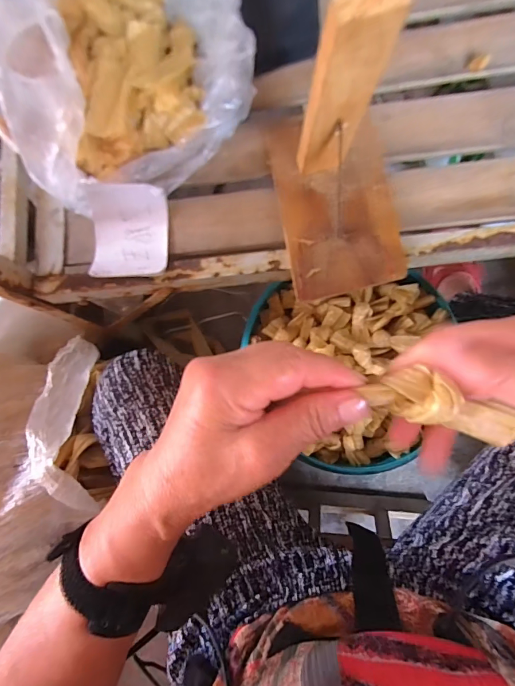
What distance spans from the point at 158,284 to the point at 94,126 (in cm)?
15.7

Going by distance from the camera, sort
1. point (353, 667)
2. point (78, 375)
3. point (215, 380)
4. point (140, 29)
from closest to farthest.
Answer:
point (215, 380), point (353, 667), point (140, 29), point (78, 375)

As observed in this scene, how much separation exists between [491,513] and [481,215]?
0.268 metres

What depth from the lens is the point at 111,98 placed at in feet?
1.195

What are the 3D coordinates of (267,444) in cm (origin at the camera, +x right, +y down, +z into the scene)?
(0.4, 4.7, 17.8)

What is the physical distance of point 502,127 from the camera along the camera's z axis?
1.236 feet

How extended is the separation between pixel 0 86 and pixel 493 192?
448 millimetres

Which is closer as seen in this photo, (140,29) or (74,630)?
(74,630)

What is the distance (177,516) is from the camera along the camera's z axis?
0.193 metres

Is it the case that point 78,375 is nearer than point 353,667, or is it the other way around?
point 353,667

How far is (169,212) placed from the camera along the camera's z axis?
398mm

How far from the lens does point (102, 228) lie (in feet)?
1.290

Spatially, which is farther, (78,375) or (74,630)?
(78,375)

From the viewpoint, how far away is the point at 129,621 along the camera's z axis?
0.209m

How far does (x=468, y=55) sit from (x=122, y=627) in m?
0.557

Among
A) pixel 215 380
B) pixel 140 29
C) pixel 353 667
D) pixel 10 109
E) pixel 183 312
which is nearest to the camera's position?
pixel 215 380

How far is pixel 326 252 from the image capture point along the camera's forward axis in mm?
369

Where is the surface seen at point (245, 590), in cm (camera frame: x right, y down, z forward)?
(-1.2, 23.4, 36.1)

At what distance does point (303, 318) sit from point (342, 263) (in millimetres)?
118

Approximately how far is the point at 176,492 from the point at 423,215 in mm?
326

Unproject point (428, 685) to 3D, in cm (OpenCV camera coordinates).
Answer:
(10.1, 20.4, 23.2)

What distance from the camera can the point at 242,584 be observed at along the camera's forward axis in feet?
1.187

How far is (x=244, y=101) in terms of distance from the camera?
1.240 feet
